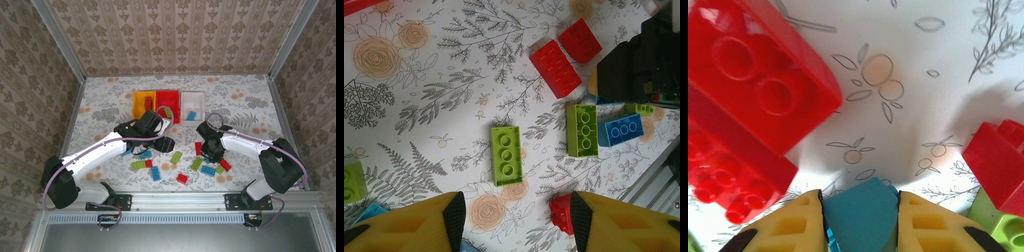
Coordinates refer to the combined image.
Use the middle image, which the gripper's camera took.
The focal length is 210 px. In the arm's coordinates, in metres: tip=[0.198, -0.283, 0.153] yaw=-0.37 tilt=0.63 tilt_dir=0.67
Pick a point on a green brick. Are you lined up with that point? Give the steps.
Green brick: at (506, 156)
Spot straight below the gripper: (472, 168)
Offset right in the image ≈ 0.036 m
Offset up in the image ≈ 0.012 m
Image right, in the arm's axes = (cos(yaw), sin(yaw)) = (cos(-0.37), sin(-0.37)) = (0.932, -0.362)
Image up, in the arm's axes = (-sin(yaw), cos(yaw)) = (0.362, 0.932)
Move = offset right * image right + offset up * image up = 0.036 * (0.932, -0.362) + 0.012 * (0.362, 0.932) = (0.038, -0.002) m
Target = tip + move = (0.198, -0.283) + (0.038, -0.002) = (0.236, -0.285) m
Length of the move = sqrt(0.038^2 + (-0.002)^2) = 0.038 m
Lined up (within 0.02 m)? 0.038 >= 0.02, so no
